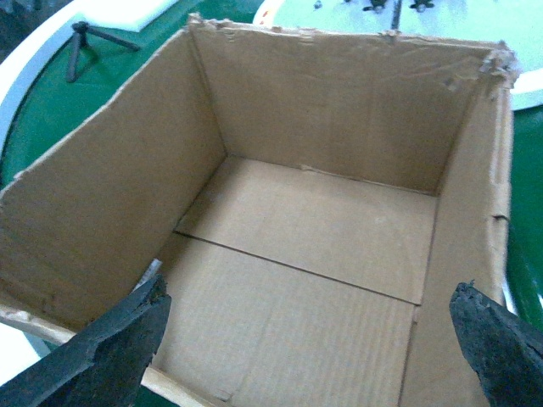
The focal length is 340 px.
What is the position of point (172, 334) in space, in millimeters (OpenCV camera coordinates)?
(-109, 129, 349)

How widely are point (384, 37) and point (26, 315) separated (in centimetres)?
34.6

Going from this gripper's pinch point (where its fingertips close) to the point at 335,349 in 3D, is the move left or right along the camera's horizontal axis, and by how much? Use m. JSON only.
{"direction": "right", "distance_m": 0.045}

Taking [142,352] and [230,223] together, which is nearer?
[142,352]

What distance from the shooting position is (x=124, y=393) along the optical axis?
0.082m

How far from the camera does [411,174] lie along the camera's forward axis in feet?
1.334

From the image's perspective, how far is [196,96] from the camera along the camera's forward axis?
405 millimetres

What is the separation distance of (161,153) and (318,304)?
0.236 metres

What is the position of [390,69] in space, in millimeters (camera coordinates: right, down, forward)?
(104, -131, 316)

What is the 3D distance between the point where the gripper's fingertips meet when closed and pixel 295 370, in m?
0.252

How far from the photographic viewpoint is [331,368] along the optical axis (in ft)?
1.035

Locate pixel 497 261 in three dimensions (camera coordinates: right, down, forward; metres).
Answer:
(0.110, 0.026, 0.171)

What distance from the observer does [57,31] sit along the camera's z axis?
0.822 metres

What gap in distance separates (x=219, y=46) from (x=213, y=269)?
249 millimetres

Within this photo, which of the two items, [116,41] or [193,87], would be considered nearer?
[193,87]

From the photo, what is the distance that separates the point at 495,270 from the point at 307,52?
26.5 cm

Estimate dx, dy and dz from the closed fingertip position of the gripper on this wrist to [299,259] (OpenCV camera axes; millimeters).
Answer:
(15, 34, 285)

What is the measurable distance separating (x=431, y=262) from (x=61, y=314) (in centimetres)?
35.2

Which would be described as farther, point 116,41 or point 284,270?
point 116,41

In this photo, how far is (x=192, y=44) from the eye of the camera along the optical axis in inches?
14.89

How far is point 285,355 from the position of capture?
0.327 meters

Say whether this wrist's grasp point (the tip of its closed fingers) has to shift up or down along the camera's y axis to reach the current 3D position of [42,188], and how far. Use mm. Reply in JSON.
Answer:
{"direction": "up", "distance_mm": 39}

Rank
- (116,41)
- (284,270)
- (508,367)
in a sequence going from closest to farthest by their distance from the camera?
(508,367), (284,270), (116,41)

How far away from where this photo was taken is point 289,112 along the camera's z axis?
402mm

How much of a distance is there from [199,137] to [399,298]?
11.78 inches

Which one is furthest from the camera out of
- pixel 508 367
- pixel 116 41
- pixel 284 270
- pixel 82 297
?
pixel 116 41

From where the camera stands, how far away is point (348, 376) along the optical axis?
12.20 inches
